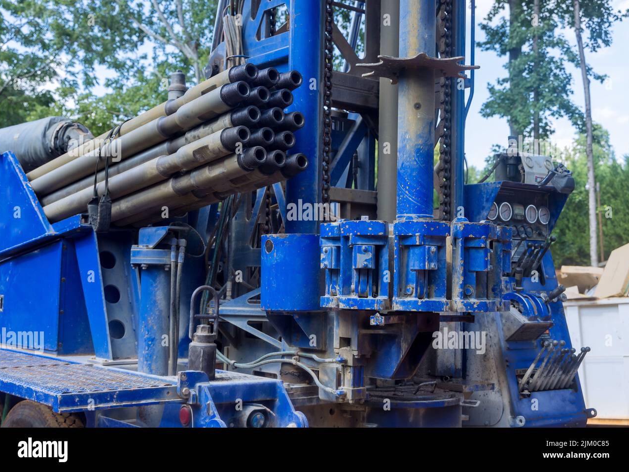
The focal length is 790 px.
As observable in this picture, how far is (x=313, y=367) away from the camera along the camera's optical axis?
5344 mm

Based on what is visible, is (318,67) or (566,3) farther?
(566,3)

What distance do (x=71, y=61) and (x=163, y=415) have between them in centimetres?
1663

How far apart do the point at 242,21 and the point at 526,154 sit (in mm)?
2552

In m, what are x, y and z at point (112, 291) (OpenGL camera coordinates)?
(-1.55, -0.43, -6.09)

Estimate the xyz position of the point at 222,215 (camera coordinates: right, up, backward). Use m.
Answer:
(-0.72, 0.16, -6.20)

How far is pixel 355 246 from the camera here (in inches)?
185

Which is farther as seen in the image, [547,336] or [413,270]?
[547,336]

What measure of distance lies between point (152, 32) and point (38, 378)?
16721 mm

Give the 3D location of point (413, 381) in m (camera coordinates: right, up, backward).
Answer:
(0.75, -1.11, -6.00)

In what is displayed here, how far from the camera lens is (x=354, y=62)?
6.44 m

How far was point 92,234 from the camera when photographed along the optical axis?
6.01m

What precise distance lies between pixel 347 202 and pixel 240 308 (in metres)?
1.19

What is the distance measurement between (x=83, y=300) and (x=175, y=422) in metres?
1.98

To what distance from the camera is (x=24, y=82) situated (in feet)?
62.9

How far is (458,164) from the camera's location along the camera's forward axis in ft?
20.6

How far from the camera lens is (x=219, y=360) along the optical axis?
6.10 metres

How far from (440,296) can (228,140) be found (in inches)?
62.7

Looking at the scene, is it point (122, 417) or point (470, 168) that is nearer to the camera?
point (122, 417)

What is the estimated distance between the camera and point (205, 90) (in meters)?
5.18

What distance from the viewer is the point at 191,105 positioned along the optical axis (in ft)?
16.8

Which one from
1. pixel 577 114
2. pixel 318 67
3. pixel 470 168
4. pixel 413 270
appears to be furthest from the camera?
pixel 470 168

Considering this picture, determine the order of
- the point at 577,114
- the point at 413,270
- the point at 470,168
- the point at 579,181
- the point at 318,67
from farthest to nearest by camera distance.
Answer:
the point at 470,168 > the point at 579,181 > the point at 577,114 > the point at 318,67 > the point at 413,270
